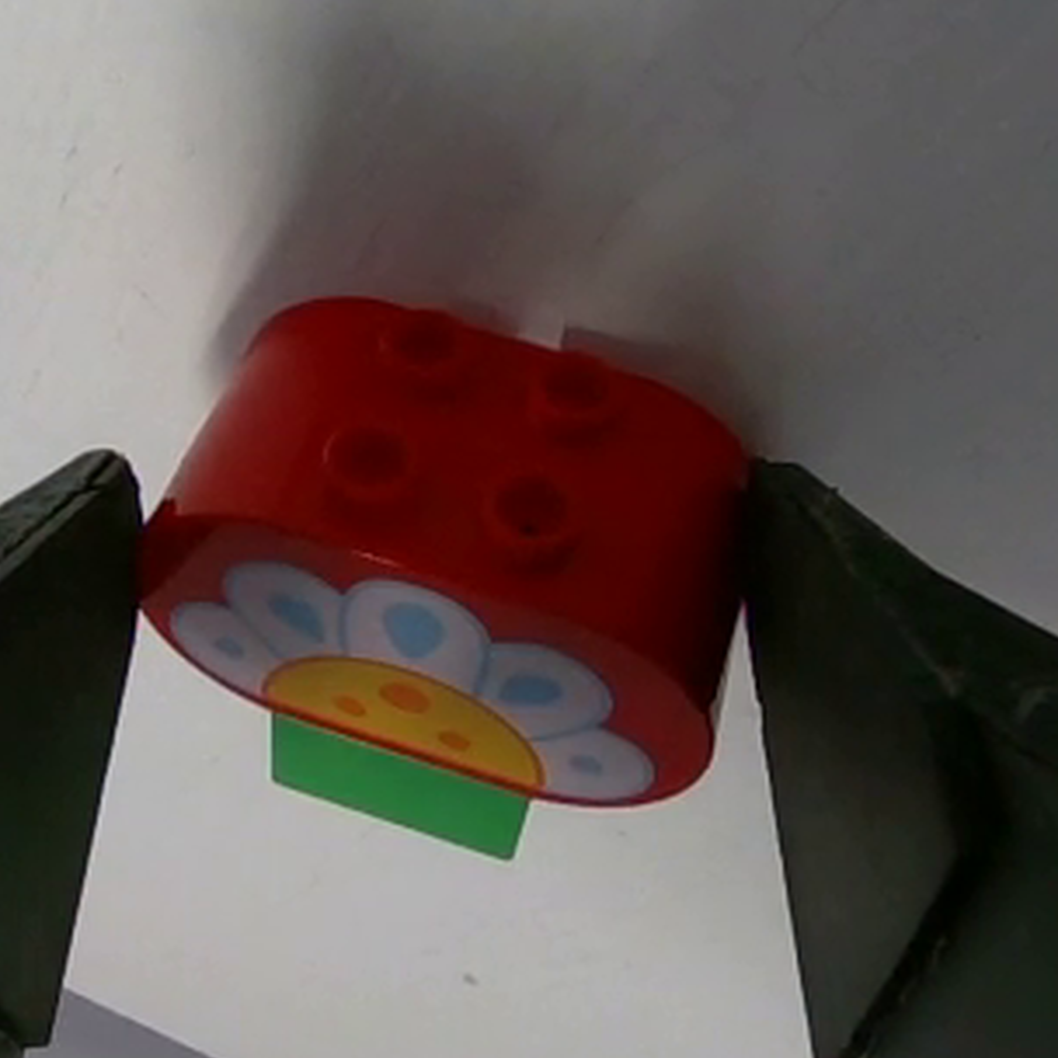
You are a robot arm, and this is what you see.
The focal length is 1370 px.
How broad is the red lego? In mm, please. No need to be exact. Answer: 58 millimeters
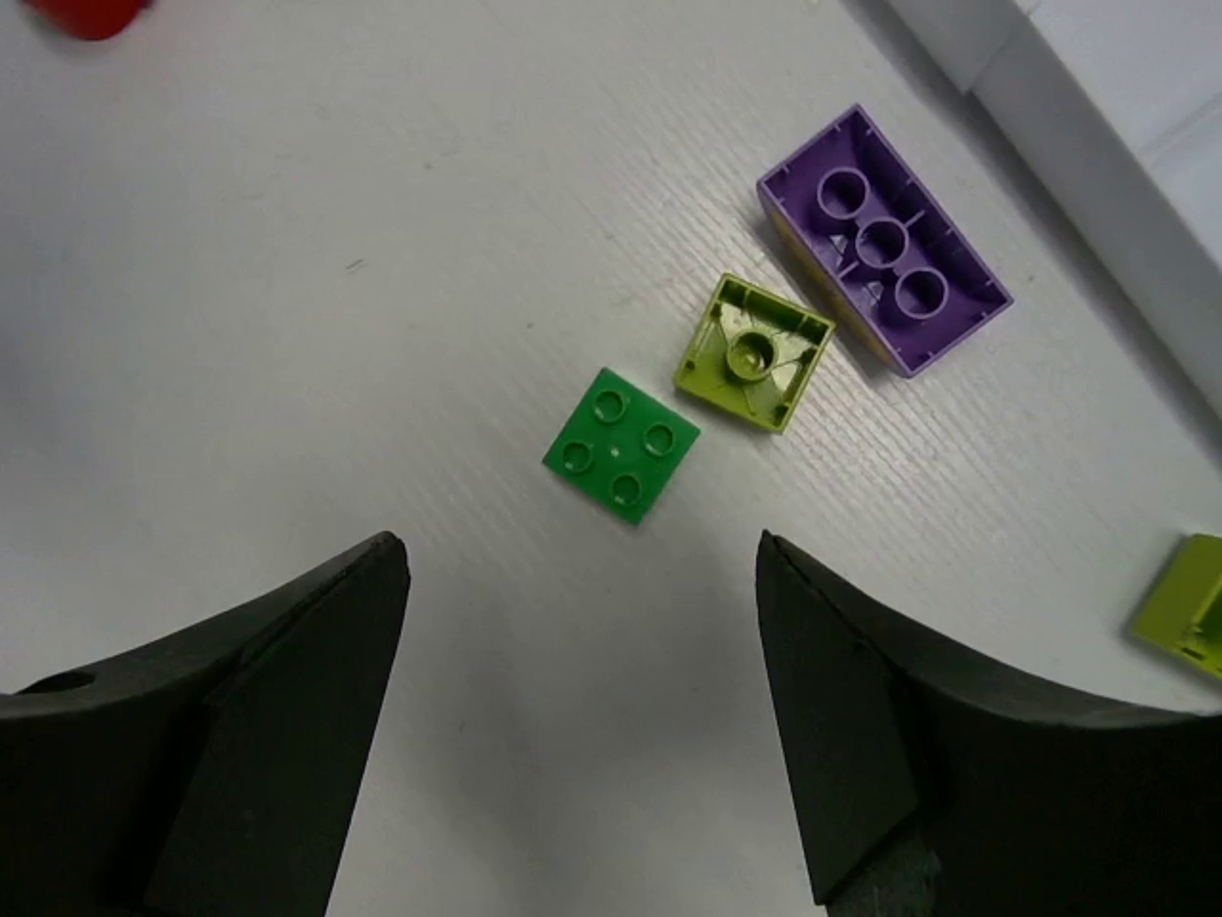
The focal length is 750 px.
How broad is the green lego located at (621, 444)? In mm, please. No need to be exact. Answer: 31 millimeters
